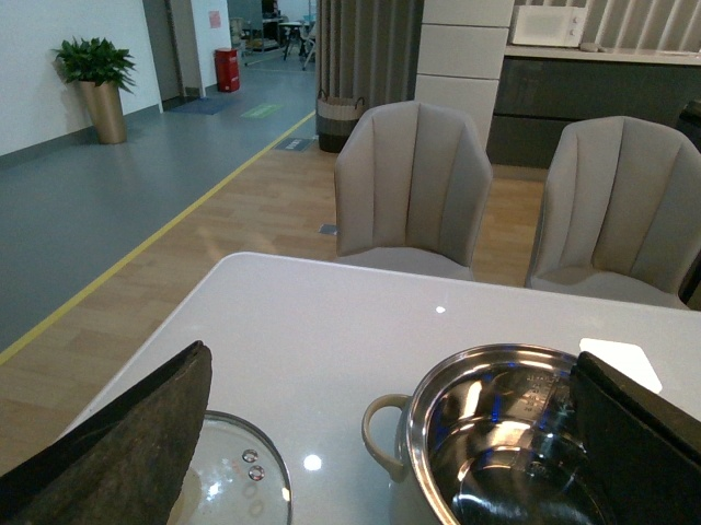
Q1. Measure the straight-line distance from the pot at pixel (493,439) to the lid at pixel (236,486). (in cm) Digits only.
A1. 26.7

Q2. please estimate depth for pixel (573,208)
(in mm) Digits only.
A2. 1316

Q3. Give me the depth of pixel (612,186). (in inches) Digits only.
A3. 51.6

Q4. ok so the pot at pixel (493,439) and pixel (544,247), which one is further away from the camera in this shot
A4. pixel (544,247)

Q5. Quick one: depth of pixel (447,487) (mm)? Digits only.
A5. 397

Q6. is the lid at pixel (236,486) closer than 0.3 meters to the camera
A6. nope

